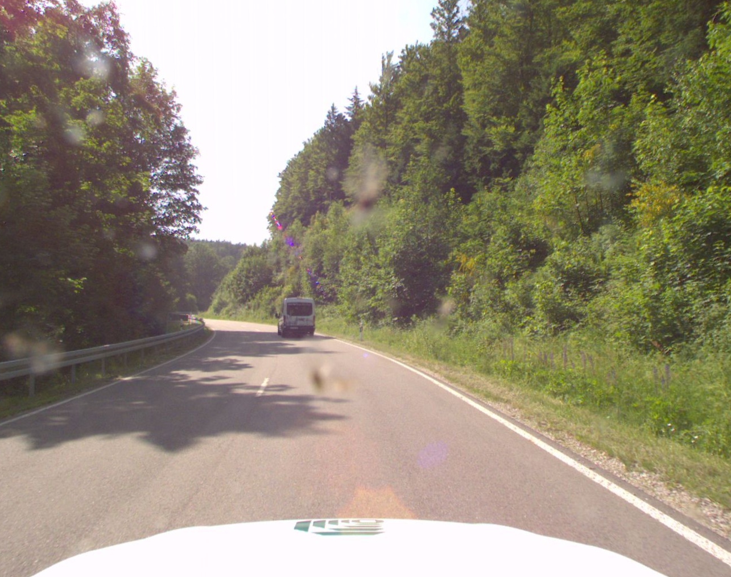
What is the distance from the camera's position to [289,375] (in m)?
13.5

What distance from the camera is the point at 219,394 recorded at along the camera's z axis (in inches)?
411

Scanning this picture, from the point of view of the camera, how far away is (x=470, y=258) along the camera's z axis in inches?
1139

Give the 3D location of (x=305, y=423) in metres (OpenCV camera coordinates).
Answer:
(-0.86, 1.86, 7.58)

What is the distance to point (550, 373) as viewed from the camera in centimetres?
1184

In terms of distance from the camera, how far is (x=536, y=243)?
23836mm

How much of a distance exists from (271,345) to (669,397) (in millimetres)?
19899

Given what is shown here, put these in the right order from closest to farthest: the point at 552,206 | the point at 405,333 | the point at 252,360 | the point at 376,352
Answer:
the point at 252,360, the point at 376,352, the point at 552,206, the point at 405,333

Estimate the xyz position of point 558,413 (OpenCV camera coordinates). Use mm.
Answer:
(2724, 1774, 8020)

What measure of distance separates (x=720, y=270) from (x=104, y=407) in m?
12.2

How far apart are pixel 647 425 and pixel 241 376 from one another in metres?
8.90

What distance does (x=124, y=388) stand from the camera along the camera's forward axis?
37.6ft

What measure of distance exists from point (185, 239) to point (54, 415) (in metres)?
41.8

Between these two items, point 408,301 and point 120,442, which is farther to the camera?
point 408,301

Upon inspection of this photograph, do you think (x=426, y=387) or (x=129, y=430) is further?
(x=426, y=387)

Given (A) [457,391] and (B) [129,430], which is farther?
(A) [457,391]

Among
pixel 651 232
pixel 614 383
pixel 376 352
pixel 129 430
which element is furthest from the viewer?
pixel 376 352

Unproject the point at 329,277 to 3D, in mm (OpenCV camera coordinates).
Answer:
(-4191, -1110, 59897)

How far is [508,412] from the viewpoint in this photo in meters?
8.45

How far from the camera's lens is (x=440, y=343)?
2112 cm

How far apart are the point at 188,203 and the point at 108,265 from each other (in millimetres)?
29274

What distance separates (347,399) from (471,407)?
86.4 inches

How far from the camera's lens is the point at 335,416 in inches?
318
